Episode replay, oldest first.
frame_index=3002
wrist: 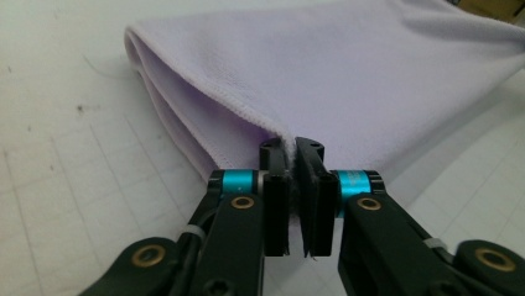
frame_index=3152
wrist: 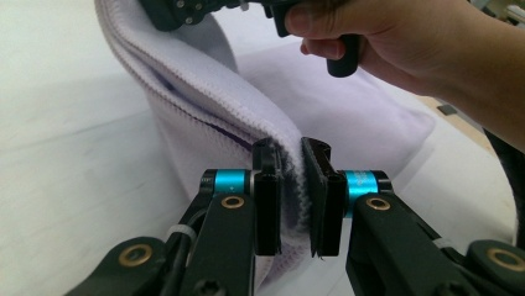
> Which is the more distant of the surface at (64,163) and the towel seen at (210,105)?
the surface at (64,163)
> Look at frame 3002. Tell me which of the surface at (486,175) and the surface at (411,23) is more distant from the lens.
the surface at (411,23)
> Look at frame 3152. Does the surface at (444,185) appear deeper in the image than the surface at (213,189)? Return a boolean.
true
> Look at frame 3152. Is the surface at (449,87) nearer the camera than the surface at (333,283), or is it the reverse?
the surface at (333,283)
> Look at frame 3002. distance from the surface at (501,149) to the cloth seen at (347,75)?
5.8 in
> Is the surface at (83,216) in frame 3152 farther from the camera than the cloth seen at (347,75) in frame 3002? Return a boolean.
false
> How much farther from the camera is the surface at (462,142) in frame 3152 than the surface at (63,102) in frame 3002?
7.5 in
